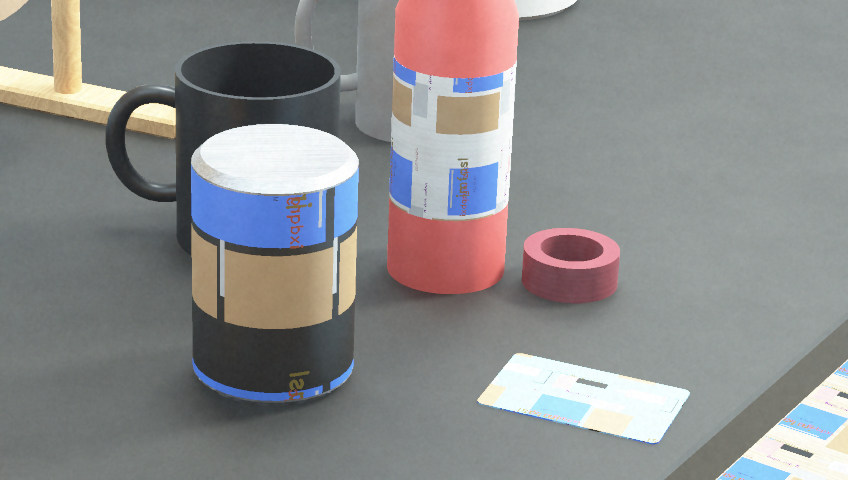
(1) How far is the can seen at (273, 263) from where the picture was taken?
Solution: That's 0.963 m.
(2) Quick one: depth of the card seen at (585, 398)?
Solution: 1.013 m, roughly.
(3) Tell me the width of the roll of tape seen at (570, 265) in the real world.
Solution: Best guess: 0.048 m.
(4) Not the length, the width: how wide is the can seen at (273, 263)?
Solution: 0.072 m, roughly.
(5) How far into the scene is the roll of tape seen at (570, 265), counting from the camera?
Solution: The camera is 1.099 m from the roll of tape seen at (570, 265).
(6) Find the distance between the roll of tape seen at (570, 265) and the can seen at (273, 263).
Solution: My estimate is 0.193 m.
